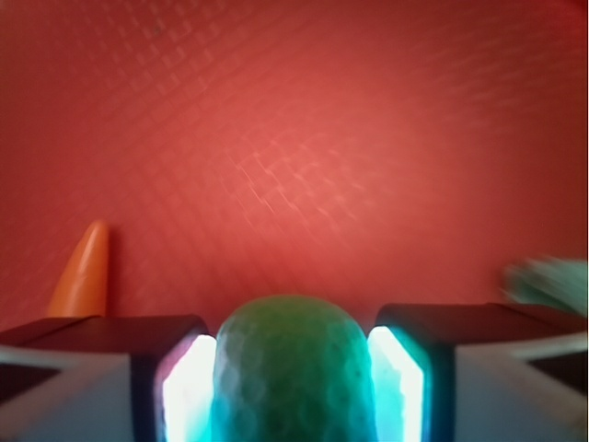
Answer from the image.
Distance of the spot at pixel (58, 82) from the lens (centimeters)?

13 cm.

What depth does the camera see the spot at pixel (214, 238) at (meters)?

0.13 m.

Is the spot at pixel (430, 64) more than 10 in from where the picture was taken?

No.

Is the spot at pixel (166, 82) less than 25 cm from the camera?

Yes.

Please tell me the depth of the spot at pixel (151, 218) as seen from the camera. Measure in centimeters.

13 cm.

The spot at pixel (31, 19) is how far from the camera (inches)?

5 in.

